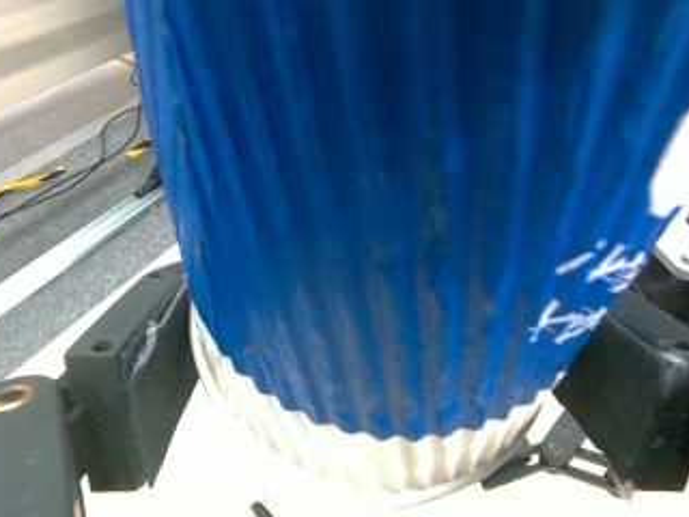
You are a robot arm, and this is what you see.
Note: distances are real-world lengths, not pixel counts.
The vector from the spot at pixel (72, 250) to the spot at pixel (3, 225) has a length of 1 foot.
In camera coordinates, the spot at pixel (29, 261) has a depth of 4 feet.
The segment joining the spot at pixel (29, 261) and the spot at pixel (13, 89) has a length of 2 feet.
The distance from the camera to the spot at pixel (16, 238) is 4 feet.
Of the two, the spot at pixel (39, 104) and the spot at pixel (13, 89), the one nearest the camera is the spot at pixel (13, 89).
